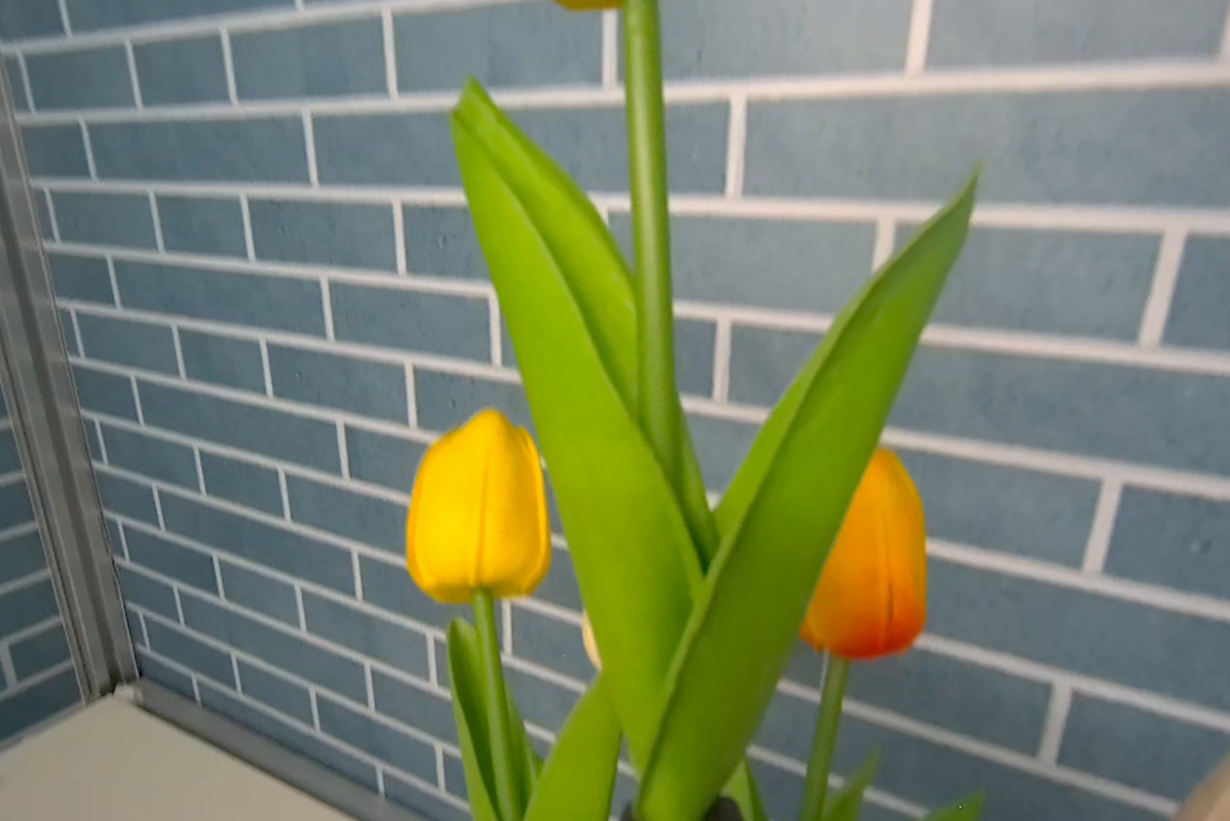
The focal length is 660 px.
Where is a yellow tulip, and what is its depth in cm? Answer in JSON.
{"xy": [475, 517], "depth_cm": 14.6}
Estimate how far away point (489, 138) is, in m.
0.091
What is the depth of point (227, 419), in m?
0.461
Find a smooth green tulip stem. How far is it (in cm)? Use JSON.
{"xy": [658, 407], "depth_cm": 8.2}
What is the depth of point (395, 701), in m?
0.469
